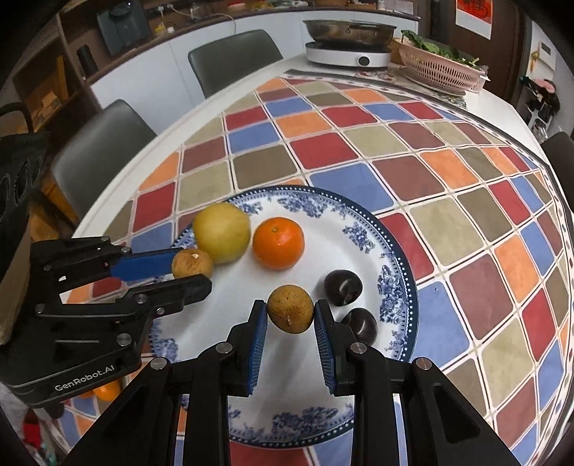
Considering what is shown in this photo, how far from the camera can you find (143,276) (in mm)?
129

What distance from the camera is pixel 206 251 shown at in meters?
0.160

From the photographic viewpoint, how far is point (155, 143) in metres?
0.343

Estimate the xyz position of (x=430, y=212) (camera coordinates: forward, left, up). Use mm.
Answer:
(189, -141, 35)

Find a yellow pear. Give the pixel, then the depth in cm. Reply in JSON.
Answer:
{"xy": [221, 233], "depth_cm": 15.6}

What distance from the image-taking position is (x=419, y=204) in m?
0.194

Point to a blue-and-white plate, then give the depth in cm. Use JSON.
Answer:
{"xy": [395, 258], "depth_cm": 15.7}

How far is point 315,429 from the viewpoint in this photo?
106 mm

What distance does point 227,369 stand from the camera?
0.230ft

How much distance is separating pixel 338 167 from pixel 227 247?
0.151 metres

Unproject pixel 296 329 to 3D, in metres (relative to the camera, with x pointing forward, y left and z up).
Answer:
(0.114, -0.004, -0.045)

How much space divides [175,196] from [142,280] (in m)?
0.120

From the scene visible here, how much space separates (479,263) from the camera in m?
0.154

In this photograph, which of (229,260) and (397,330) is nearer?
(397,330)

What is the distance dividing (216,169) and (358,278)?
217 mm

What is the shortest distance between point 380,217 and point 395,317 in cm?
9.6

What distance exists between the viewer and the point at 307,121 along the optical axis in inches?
11.44

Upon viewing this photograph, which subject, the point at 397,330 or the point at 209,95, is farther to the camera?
the point at 209,95

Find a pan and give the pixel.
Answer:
[349, 34]
